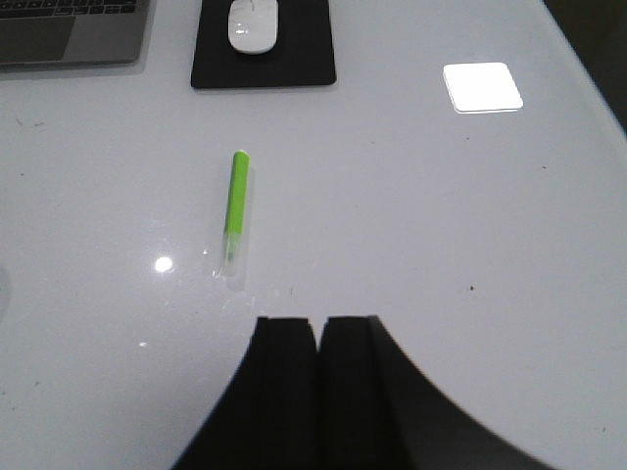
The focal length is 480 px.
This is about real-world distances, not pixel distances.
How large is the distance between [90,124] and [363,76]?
302mm

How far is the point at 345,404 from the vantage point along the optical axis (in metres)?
0.088

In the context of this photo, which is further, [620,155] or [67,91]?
[67,91]

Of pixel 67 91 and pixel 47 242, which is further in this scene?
pixel 67 91

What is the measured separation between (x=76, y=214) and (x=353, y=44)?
0.367 meters

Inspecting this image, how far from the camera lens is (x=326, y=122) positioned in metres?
0.513

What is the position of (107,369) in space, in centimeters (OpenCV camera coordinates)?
(-15.3, 11.0, 36.6)

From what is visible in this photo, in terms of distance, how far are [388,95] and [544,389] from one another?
1.082 feet

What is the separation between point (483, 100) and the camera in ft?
1.741

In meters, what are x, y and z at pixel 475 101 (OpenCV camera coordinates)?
(0.180, -0.134, 0.530)

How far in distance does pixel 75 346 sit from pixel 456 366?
292mm

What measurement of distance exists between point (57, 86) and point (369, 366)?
1.853 ft

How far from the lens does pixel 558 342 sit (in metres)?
0.377

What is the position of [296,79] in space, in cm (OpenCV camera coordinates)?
(-1.6, -16.3, 54.8)

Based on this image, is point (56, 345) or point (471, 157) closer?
point (56, 345)

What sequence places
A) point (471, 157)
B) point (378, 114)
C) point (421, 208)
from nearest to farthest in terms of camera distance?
point (421, 208)
point (471, 157)
point (378, 114)

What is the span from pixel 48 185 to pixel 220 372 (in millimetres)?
256

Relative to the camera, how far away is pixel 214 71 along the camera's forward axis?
555 mm

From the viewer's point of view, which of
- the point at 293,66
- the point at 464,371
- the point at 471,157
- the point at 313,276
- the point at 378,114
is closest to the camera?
the point at 464,371

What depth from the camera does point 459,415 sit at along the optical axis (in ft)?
0.260

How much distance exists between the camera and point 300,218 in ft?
1.456

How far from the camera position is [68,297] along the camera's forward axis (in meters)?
0.400

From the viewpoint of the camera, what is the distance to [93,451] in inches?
13.18
